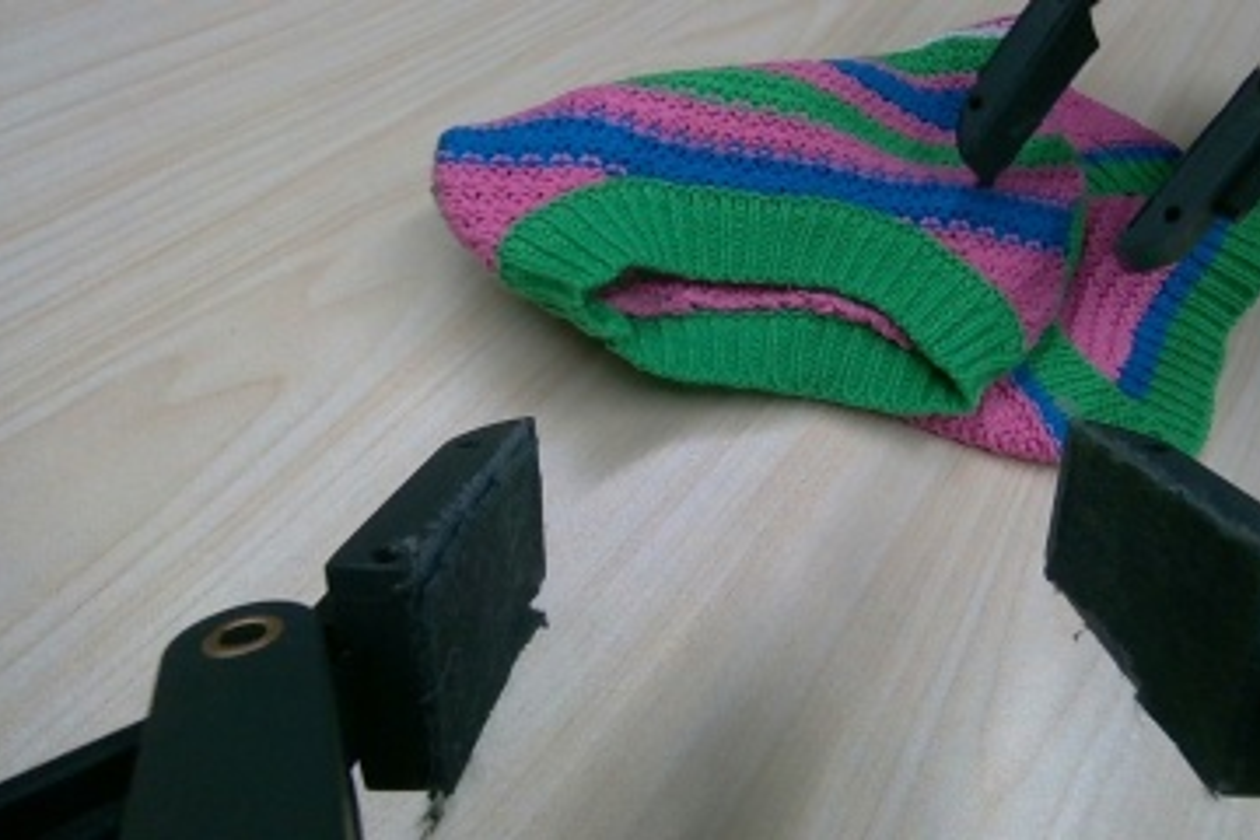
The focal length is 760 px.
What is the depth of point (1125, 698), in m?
0.149
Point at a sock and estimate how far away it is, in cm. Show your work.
Location: (740, 215)
Endpoints: (743, 66), (789, 392)
Apparent span = √((789 − 743)² + (392 − 66)²) = 329 px
Physical span ≈ 8.3 cm
Distance from the camera = focal length × physical span ÷ apparent span = 760 × 8.3 ÷ 329 = 19.2 cm
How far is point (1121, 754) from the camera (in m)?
0.143
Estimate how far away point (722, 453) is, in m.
0.171
